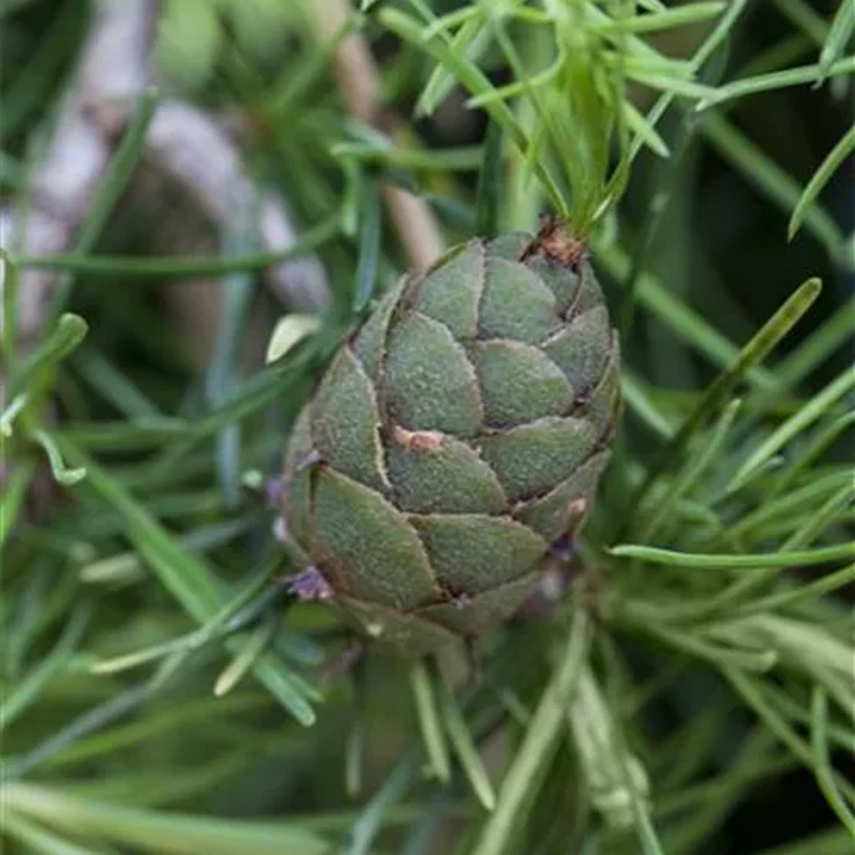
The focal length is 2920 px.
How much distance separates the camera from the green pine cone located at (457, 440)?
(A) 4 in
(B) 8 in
(B)
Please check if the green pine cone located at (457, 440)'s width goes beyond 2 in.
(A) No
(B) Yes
(A)
